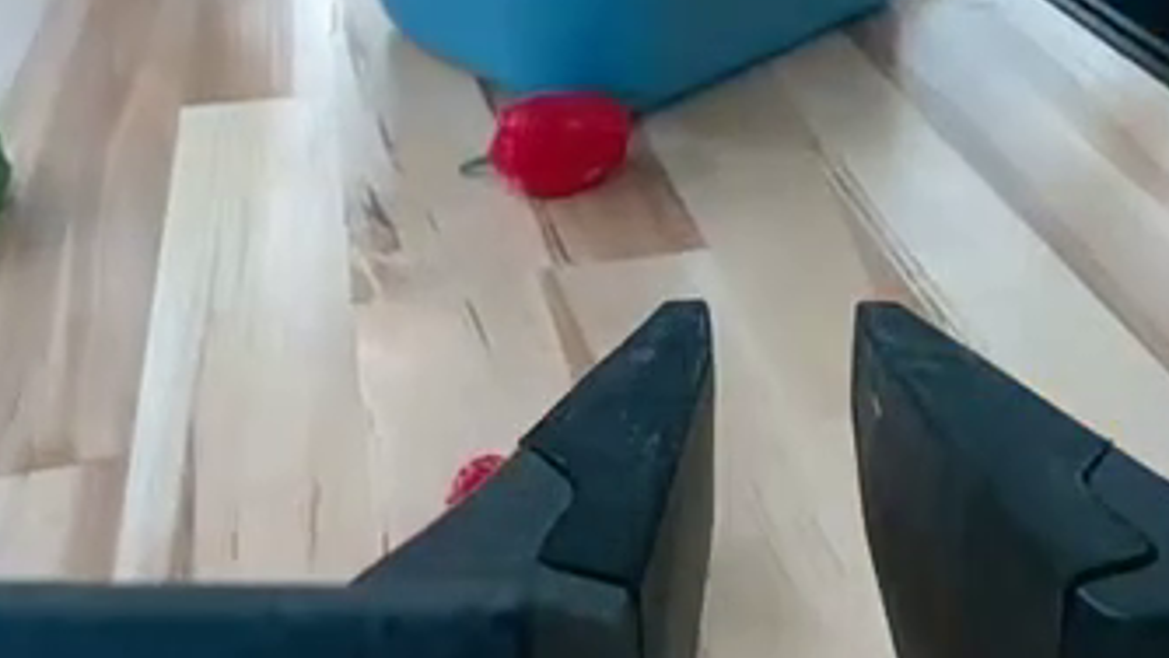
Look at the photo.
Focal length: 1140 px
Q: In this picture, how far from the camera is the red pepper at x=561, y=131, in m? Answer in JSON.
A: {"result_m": 0.30}
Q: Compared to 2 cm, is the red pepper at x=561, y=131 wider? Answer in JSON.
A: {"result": true}
